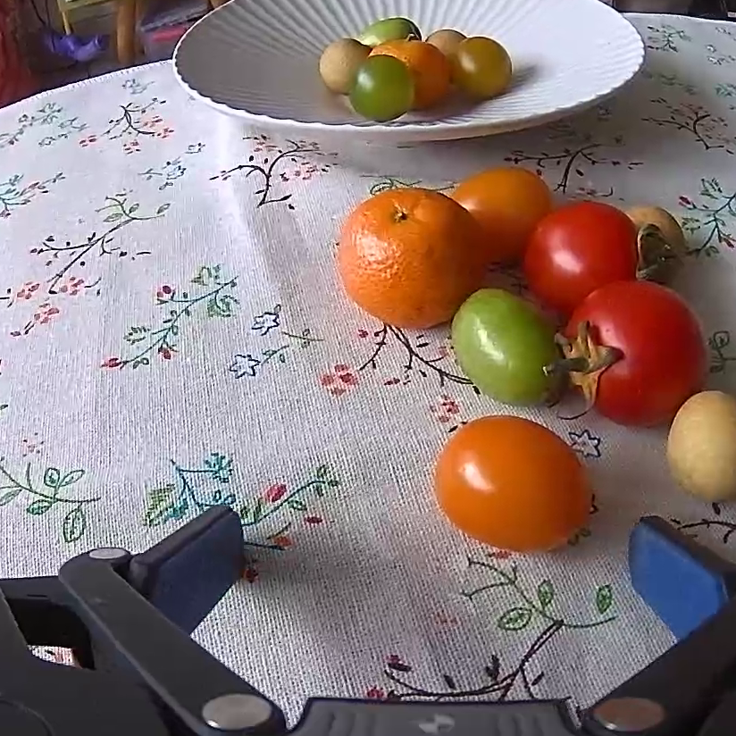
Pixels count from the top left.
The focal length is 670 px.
will need to grip the green fruit at (501, 340), how wide is it
Answer:
Looks like 3 cm.
For the orange tomato at (511, 486), is its width over 2 cm?
Answer:
Yes
Distance between the green fruit at (501, 340) and the orange tomato at (511, 486) please
Answer:
Somewhere around 4 cm.
what is distance of the orange tomato at (511, 486) to the camera
Answer:
Its depth is about 14 cm.
Looking at this photo, what's the depth of the green fruit at (501, 340)?
Answer:
I'd say 17 cm.
